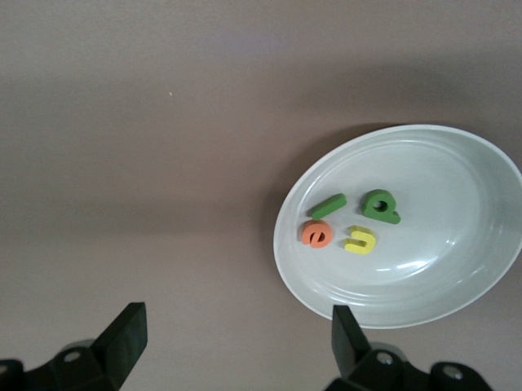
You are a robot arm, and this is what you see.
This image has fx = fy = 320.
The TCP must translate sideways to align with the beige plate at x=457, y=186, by 16.7 centimeters to the right.
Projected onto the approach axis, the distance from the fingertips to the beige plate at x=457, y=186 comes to 9.1 centimeters.
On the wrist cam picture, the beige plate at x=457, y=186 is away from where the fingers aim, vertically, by 5.7 centimeters up.
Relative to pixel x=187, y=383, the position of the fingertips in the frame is higher.
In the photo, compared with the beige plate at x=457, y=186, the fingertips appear lower.
